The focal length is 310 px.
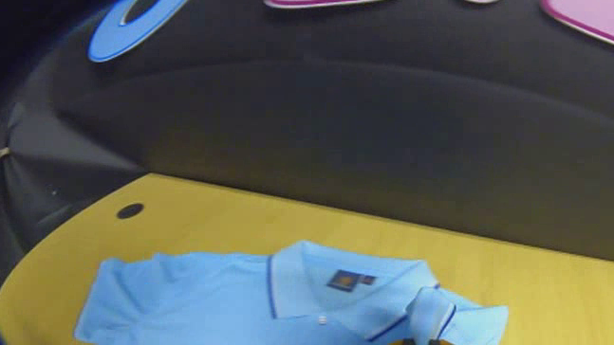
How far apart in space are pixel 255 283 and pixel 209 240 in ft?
0.439

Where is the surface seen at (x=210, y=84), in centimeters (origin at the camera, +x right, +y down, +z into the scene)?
(-13.3, -12.9, 36.9)

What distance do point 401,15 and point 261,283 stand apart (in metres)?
0.314

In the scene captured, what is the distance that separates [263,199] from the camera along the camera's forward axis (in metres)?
0.462

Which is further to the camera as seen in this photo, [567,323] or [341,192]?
[341,192]

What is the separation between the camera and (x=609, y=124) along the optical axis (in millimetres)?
174

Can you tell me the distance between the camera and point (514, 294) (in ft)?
0.833

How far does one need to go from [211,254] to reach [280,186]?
151mm

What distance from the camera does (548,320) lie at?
0.207 meters

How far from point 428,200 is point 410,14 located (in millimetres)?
244

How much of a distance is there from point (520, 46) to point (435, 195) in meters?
0.219

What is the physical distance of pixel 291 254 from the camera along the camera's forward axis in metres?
0.330

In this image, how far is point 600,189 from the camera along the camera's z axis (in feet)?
0.705

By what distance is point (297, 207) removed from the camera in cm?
43.4

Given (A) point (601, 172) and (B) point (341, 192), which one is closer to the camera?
(A) point (601, 172)

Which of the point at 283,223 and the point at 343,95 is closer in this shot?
the point at 343,95

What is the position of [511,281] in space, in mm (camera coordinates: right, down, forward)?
(234, 144, 271)

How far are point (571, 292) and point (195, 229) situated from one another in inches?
20.60

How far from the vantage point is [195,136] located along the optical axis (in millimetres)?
454

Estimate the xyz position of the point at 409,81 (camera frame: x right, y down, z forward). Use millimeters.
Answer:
(86, -98, 258)

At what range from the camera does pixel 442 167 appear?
0.998 ft
